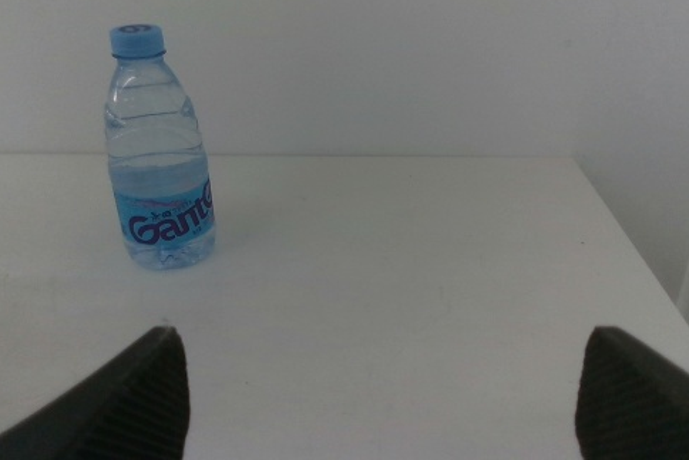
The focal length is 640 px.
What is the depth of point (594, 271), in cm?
46.5
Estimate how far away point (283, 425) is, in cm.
33.3
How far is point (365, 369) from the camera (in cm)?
37.0
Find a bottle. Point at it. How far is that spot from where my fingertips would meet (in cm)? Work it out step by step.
Where the fingertips would meet: at (380, 380), depth ≈ 11.9 cm
Bottle: at (155, 148), depth ≈ 42.1 cm
Forward = object depth - fingertip depth = 42.1 - 11.9 = 30.2 cm
Right of the fingertips ≈ -12.8 cm
Down from the fingertips ≈ -7.0 cm
Total distance = √(forward² + right² + down²) = √(30.2² + (-12.8)² + (-7.0)²) = 33.5 cm
